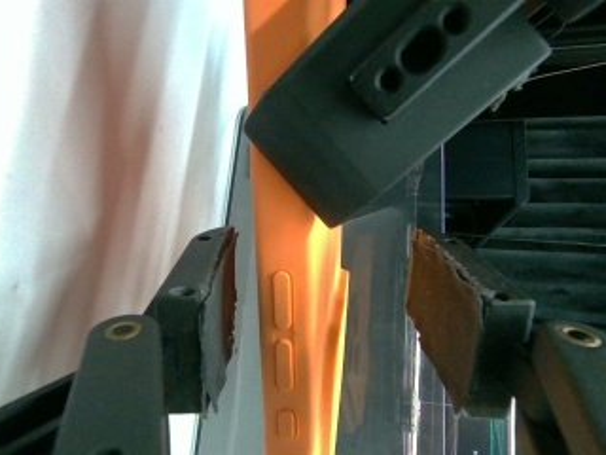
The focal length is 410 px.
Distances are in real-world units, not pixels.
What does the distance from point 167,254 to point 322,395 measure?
0.318 ft

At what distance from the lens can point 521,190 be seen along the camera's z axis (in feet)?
4.576

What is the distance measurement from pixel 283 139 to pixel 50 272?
75mm

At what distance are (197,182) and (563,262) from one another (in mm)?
2342

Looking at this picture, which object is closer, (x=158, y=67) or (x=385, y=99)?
(x=385, y=99)

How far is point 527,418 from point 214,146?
154 millimetres

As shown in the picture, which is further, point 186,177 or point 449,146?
point 449,146

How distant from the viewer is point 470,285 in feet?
0.243

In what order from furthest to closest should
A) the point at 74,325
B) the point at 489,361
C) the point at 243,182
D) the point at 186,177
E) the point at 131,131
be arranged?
the point at 243,182 → the point at 186,177 → the point at 131,131 → the point at 74,325 → the point at 489,361

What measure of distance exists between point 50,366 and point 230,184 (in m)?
0.122

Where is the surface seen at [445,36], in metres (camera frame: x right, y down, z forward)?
(0.015, -0.020, 0.045)

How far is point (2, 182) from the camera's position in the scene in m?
0.081

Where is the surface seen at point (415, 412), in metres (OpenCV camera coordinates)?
(0.042, 0.069, 0.155)

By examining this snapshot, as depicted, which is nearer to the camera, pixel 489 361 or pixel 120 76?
pixel 489 361

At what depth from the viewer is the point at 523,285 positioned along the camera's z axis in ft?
6.871

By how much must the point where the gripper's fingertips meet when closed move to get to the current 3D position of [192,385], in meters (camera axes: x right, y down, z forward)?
(-0.022, 0.020, -0.044)

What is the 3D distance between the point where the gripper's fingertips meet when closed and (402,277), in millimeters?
70

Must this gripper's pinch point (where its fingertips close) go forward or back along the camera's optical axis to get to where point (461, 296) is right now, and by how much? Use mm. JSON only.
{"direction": "back", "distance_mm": 36}

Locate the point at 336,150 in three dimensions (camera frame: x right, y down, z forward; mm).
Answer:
(4, -9, 49)

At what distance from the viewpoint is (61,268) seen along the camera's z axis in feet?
0.319

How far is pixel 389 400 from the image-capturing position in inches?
6.22

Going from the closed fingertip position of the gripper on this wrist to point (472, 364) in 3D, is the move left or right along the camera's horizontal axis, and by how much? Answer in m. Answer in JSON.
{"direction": "right", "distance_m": 0.026}

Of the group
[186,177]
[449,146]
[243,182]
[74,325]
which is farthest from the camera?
[449,146]

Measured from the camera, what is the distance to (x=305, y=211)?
0.181 feet

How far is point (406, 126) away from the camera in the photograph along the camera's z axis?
47 millimetres

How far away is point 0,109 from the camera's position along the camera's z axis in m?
0.080
